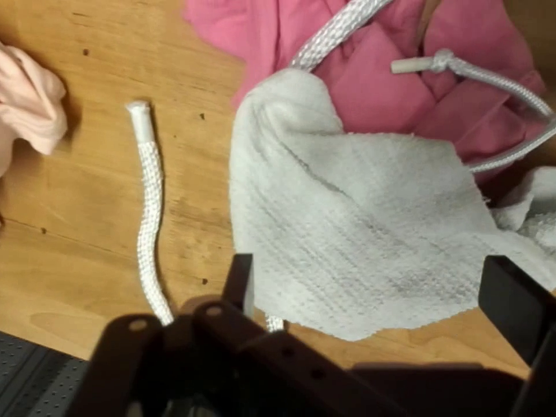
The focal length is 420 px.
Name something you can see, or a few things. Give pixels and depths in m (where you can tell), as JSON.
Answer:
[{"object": "counter", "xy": [90, 191], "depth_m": 0.357}, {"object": "pink cloth", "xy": [379, 101], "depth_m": 0.239}, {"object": "white cloth", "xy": [356, 215], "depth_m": 0.221}, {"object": "rope", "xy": [150, 215]}]

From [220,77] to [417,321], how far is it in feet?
0.655

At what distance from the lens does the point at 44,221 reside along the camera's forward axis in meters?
0.384

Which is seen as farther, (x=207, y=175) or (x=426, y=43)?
(x=207, y=175)

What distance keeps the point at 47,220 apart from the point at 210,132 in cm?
18.5

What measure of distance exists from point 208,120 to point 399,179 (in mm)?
151

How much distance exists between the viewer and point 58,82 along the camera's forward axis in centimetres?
31.2

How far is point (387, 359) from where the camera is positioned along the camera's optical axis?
35.9 centimetres

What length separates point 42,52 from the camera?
0.312 metres

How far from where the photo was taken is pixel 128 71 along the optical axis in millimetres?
304

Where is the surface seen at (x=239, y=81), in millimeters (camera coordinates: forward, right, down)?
(287, -26, -86)

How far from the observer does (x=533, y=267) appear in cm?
22.9

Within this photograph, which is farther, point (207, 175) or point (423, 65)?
point (207, 175)

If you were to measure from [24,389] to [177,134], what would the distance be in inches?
36.26

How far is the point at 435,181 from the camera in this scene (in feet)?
0.706

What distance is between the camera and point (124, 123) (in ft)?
1.056

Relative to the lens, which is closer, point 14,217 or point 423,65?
point 423,65

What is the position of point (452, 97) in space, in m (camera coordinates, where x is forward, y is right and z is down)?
(0.235, 0.097, -0.062)
